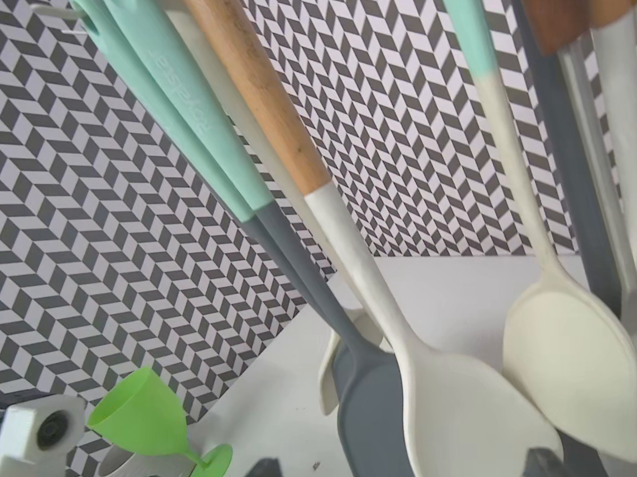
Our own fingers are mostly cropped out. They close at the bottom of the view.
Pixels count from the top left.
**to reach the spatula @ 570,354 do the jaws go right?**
yes

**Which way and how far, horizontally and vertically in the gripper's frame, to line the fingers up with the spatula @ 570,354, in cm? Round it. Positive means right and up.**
10, -5

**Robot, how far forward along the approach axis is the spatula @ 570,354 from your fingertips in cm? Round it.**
10

